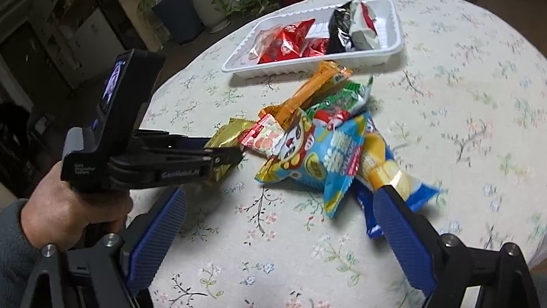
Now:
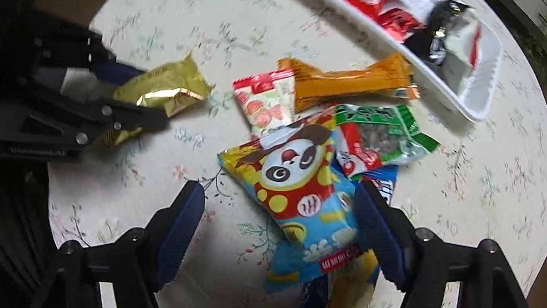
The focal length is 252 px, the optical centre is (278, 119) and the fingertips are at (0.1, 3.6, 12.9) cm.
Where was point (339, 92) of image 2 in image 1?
[301, 102]
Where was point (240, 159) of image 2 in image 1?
[267, 169]
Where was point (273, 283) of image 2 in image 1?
[332, 211]
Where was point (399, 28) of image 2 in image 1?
[318, 50]
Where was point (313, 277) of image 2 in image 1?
[350, 185]
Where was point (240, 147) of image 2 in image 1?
[264, 165]
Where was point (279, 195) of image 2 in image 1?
[294, 156]
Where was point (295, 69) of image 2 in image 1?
[270, 111]
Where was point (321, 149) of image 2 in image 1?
[300, 121]
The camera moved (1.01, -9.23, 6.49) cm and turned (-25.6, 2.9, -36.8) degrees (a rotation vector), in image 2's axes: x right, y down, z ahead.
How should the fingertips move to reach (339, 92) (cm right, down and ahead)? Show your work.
In image 1: (301, 102)
Lens distortion: small
With the camera's turn undone = (301, 102) rotated by (25.6, -2.9, 36.8) degrees = (335, 2)
Parallax in y = 2 - 92 = -90 px
Pixels from centre = 2 - 119 = -117 px
Depth = (focal length * move down - pixels from centre * move ahead) / parallax = (252 * (-9.23) - (-117) * 6.49) / (-90) = (-2325.96 - (-759.33)) / (-90) = -1566.63 / (-90) = 17.4 cm
Right of the camera = (x - centre x) * depth / focal length = (339 - 278) * 17.4 / 252 = 4.2 cm
Down from the camera = (y - centre y) * depth / focal length = (92 - 119) * 17.4 / 252 = -1.9 cm
Offset = (right, down, depth) - fingertips = (4.2, -1.9, 17.4) - (0.1, 3.6, 12.9) = (4.1, -5.5, 4.5) cm
Between the fingers? no
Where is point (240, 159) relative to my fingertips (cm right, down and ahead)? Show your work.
In image 1: (267, 169)
Lens distortion: small
With the camera's turn undone = (267, 169) rotated by (25.6, -2.9, 36.8) degrees = (262, 41)
Parallax in y = 41 - 159 = -118 px
Pixels from centre = 41 - 119 = -78 px
Depth = (focal length * move down - pixels from centre * move ahead) / parallax = (252 * (-9.23) - (-78) * 6.49) / (-118) = (-2325.96 - (-506.22)) / (-118) = -1819.74 / (-118) = 15.4 cm
Right of the camera = (x - centre x) * depth / focal length = (240 - 278) * 15.4 / 252 = -2.3 cm
Down from the camera = (y - centre y) * depth / focal length = (159 - 119) * 15.4 / 252 = 2.4 cm
Offset = (right, down, depth) - fingertips = (-2.3, 2.4, 15.4) - (0.1, 3.6, 12.9) = (-2.4, -1.2, 2.5) cm
Between the fingers? no
